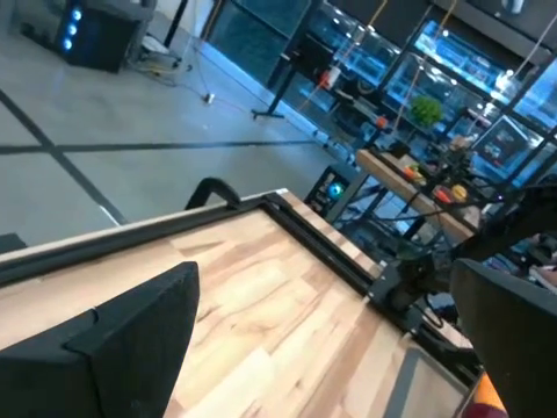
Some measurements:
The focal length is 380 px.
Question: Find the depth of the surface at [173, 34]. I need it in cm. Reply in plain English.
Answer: The surface at [173, 34] sits about 474 centimeters away.

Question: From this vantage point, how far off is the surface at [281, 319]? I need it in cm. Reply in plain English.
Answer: Approximately 60 centimeters.

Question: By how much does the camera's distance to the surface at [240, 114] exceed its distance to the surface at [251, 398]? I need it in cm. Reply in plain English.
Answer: The surface at [240, 114] is farther by 429 centimeters.

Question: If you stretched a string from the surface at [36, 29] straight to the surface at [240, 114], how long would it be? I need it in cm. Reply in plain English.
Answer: 220 centimeters or so.

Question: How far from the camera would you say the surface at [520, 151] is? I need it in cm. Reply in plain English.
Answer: Depth: 311 centimeters.

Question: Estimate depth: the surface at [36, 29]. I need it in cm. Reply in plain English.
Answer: That's 325 centimeters.

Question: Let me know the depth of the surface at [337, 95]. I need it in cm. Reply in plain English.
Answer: Around 467 centimeters.

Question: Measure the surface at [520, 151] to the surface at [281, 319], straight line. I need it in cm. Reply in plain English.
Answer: Around 331 centimeters.

